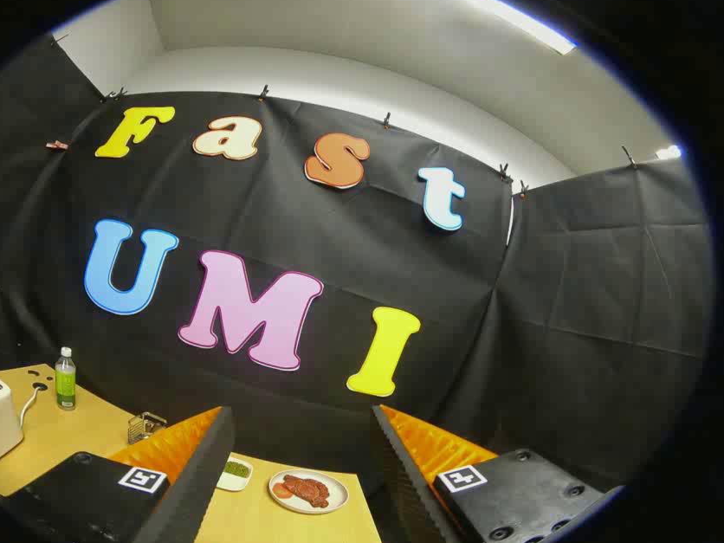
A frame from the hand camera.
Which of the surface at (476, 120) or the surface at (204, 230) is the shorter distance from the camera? The surface at (204, 230) is closest.
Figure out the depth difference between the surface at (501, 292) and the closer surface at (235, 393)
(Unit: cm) Roughly 32.6 cm farther from the camera.
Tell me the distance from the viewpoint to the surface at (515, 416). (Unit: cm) Its depth is about 72.5 cm.
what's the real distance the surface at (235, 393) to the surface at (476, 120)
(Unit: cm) approx 176.7 cm
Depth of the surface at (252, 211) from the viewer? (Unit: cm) Depth: 78.7 cm.
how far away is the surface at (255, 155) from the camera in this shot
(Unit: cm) Estimated at 81.8 cm.
